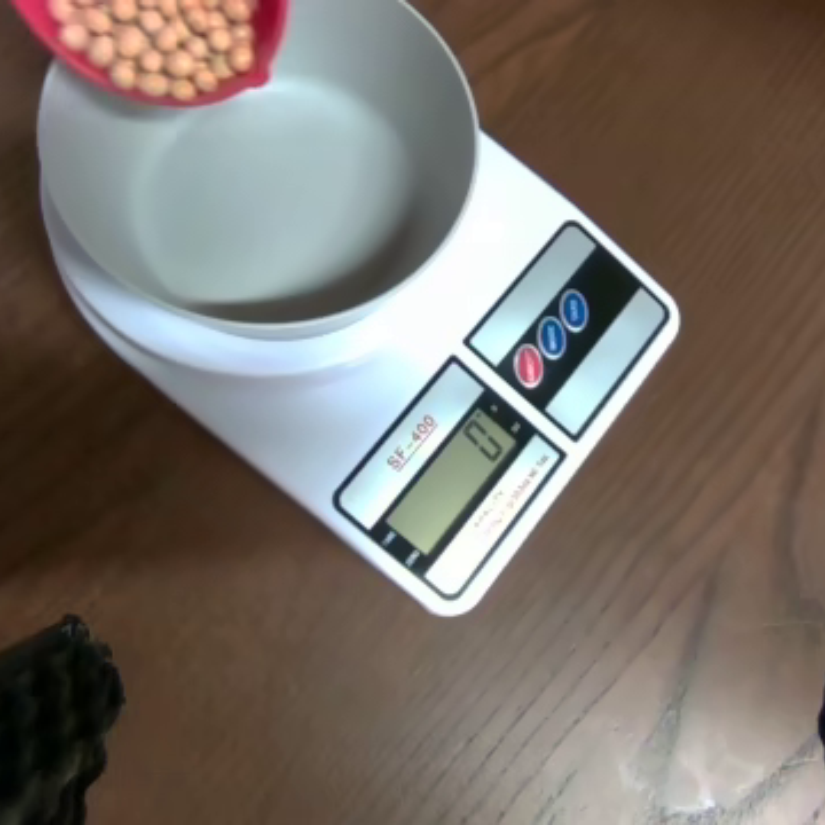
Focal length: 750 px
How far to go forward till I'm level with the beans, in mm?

152

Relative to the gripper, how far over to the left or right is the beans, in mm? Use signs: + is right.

-85

